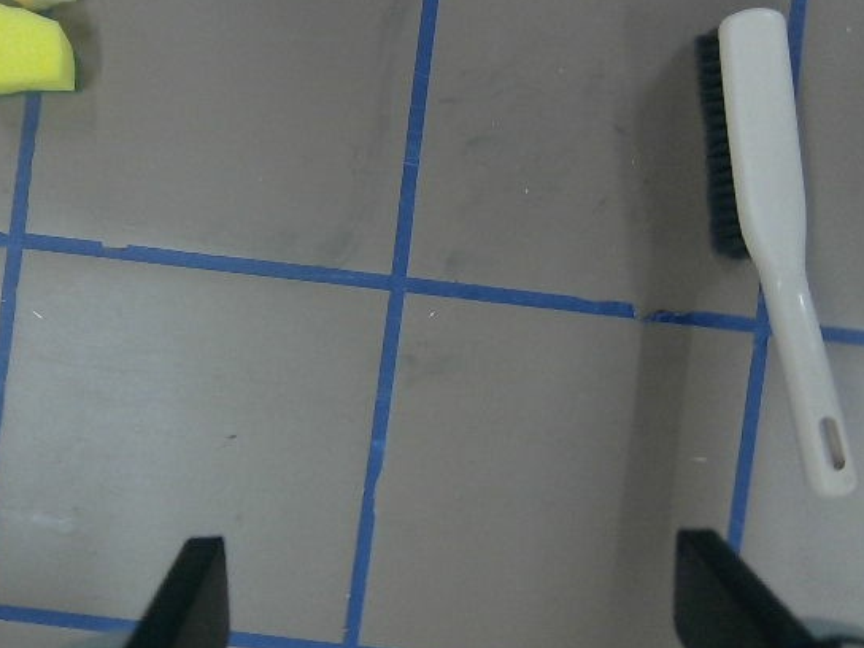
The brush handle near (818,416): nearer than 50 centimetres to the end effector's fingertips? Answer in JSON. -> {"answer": true}
